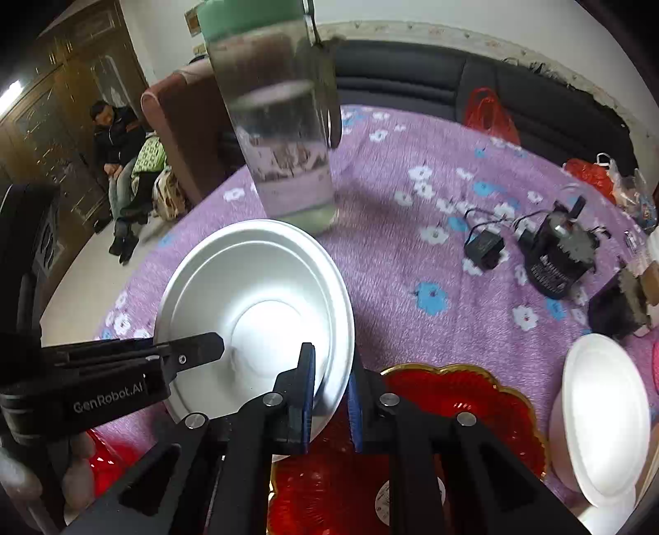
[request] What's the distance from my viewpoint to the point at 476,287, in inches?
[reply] Estimated at 6.7 inches.
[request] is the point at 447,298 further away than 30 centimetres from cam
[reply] No.
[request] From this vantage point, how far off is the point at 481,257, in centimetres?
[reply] Roughly 17.3 centimetres.
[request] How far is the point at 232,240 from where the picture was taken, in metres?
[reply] That's 0.147 metres.
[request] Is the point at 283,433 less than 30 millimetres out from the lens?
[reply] No.
